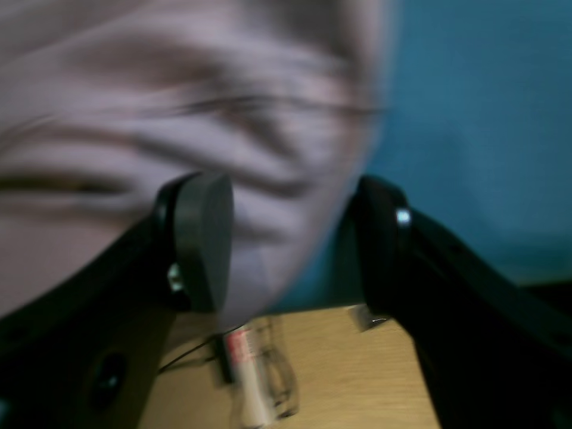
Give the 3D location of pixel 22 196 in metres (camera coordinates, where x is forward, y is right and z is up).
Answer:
(0.145, -0.116, 0.008)

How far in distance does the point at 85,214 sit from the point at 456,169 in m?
0.14

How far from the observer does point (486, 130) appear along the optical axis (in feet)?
0.31

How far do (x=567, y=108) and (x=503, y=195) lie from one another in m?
0.03

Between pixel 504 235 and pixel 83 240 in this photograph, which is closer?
pixel 504 235

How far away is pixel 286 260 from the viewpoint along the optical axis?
117 millimetres

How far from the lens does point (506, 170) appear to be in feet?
0.31

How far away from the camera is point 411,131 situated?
102 millimetres

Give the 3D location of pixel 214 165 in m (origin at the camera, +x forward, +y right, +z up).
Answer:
(0.121, -0.026, 0.018)

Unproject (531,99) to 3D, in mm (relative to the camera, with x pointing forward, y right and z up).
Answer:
(92, 71, 33)

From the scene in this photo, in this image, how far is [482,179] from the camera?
0.10 m

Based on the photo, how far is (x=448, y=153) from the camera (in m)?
0.10

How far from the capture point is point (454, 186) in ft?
0.33

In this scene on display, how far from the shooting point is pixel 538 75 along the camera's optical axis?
9.1cm

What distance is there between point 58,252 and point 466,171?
6.42 inches

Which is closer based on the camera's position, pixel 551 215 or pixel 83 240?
pixel 551 215

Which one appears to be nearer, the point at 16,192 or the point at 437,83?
the point at 437,83

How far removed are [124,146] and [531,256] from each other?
147 mm

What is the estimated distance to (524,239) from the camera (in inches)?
3.81
